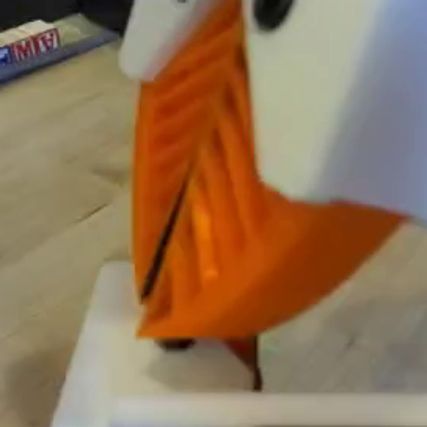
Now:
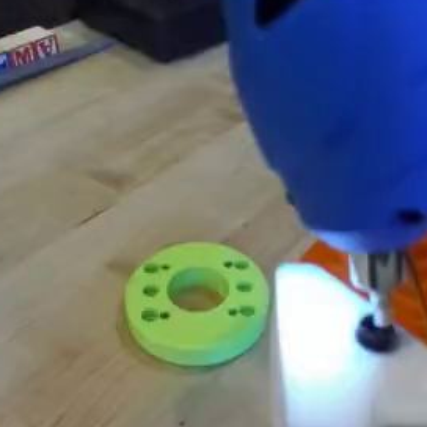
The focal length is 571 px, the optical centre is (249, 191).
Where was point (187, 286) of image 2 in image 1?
hidden
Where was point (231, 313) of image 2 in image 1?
hidden
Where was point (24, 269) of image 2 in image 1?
[25, 263]
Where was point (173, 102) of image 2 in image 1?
hidden
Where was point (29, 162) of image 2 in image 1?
[30, 156]
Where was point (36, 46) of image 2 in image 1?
[38, 40]
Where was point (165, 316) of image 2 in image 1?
hidden
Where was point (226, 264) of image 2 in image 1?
hidden
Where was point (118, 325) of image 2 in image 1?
hidden
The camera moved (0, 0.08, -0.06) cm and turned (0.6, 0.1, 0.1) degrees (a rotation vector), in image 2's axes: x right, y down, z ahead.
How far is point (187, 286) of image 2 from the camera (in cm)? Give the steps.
In image 1: hidden, so can't triangulate
Estimated depth ≈ 37.1 cm
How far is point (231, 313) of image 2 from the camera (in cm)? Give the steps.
In image 1: hidden, so can't triangulate
Estimated depth ≈ 34.2 cm
